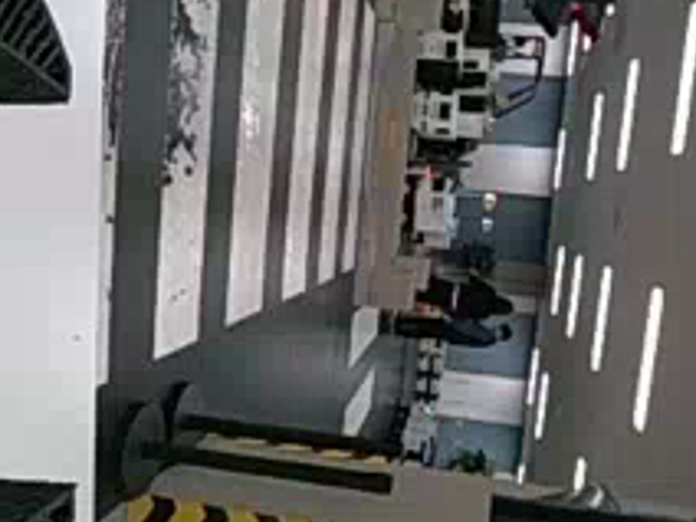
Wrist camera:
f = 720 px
Please determine how far apart the surface at (175,224) and the surface at (333,326) are. Use a full sentence.
From the surface at (175,224) to the surface at (333,326) it is 3.26 m.
am i right that the surface at (175,224) is further from camera than the surface at (648,487)
True or false?
false
Figure out whether the surface at (169,136) or the surface at (270,290) is nearer the camera. Use a full sentence.
Between the surface at (169,136) and the surface at (270,290), the nearer to the camera turns out to be the surface at (169,136).
